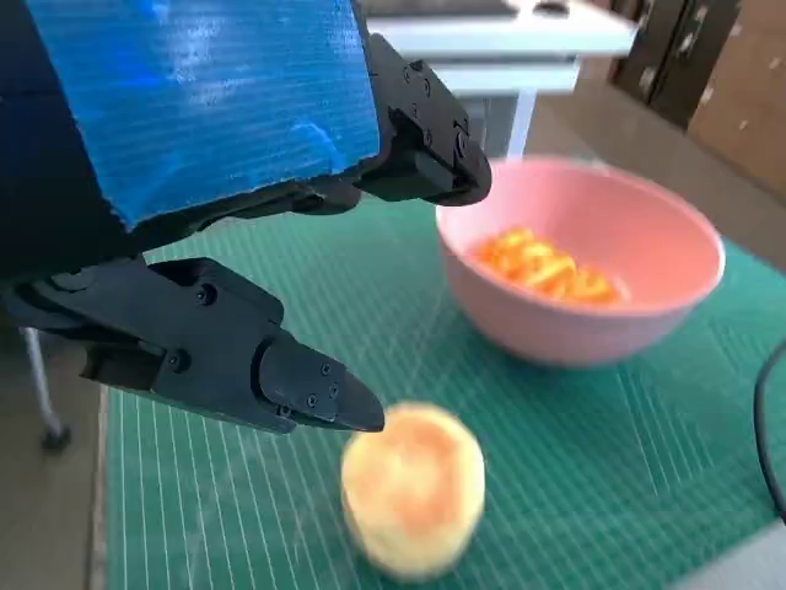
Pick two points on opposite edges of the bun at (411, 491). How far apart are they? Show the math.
Physical size ≈ 6.9 cm
Endpoints: (340, 491), (485, 491)
Size in the image = 485 - 340 = 145 px
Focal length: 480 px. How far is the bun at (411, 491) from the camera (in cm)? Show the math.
Depth = focal length · physical size / size in the image = 480 · 6.9 / 145 = 22.8 cm
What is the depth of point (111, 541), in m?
0.248
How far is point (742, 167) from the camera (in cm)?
247.5
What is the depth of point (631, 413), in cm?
32.9
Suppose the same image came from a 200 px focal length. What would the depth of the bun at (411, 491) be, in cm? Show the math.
Depth = focal length · physical size / size in the image = 200 · 6.9 / 145 = 9.5 cm
